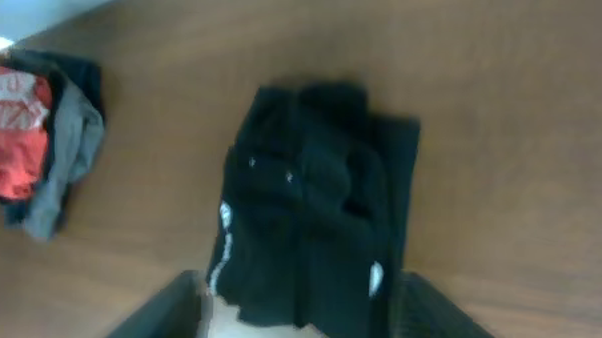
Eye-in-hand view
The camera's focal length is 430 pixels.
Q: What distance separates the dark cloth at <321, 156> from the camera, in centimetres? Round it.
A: 36 centimetres
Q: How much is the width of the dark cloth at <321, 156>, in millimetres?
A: 177 millimetres
